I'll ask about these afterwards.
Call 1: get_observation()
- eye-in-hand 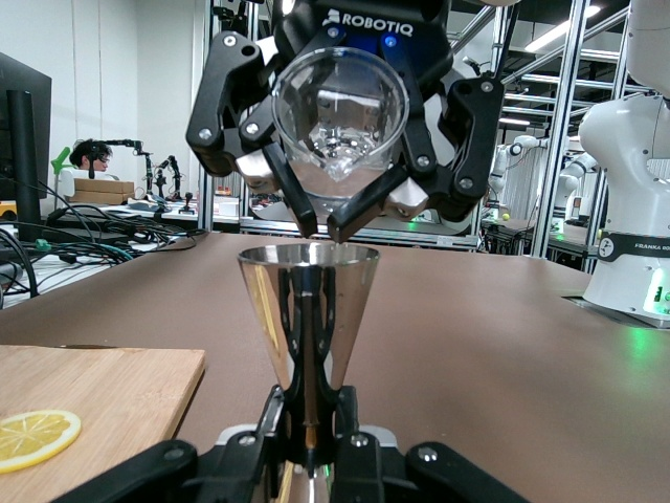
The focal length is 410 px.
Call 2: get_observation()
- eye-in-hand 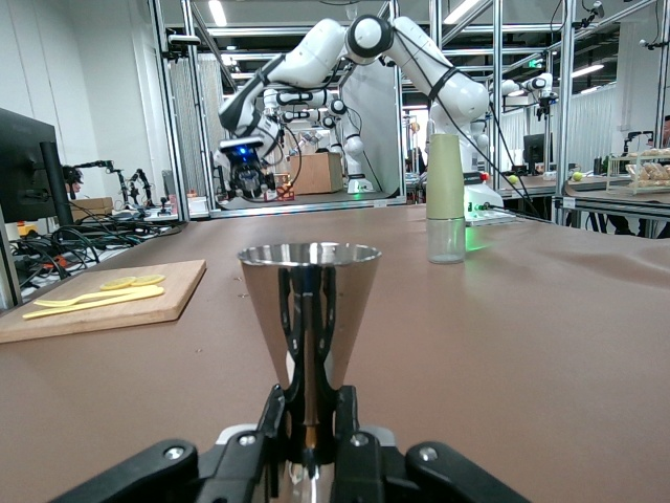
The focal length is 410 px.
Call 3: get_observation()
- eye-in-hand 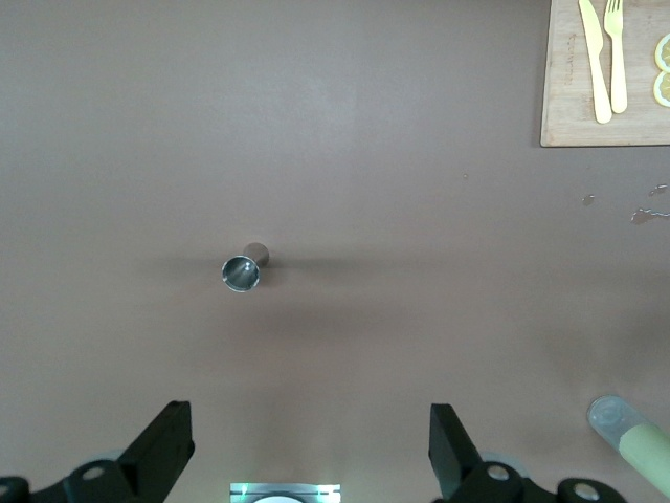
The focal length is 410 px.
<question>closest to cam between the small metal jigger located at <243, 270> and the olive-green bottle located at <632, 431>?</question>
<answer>The small metal jigger</answer>
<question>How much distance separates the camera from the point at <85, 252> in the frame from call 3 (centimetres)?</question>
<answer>61.9 centimetres</answer>
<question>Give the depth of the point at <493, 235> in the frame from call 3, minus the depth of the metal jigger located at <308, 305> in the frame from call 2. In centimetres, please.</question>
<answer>51.9 centimetres</answer>
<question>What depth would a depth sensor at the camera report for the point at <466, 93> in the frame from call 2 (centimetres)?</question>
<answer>96.6 centimetres</answer>
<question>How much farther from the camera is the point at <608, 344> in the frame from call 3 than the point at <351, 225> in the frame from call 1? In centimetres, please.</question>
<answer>50.6 centimetres</answer>
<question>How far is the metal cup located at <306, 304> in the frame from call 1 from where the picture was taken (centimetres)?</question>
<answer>11.7 centimetres</answer>
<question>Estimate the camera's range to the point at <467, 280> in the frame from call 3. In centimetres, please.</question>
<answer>65.2 centimetres</answer>
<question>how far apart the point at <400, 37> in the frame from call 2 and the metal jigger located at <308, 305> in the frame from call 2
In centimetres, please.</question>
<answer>101.0 centimetres</answer>
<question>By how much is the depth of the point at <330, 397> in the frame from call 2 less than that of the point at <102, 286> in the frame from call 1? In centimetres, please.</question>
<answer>53.1 centimetres</answer>
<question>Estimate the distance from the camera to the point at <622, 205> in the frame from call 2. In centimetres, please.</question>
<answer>158.9 centimetres</answer>
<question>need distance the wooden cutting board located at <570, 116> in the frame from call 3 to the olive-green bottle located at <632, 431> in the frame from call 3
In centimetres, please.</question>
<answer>49.9 centimetres</answer>
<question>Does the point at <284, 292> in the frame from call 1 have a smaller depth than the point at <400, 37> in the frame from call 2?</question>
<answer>Yes</answer>
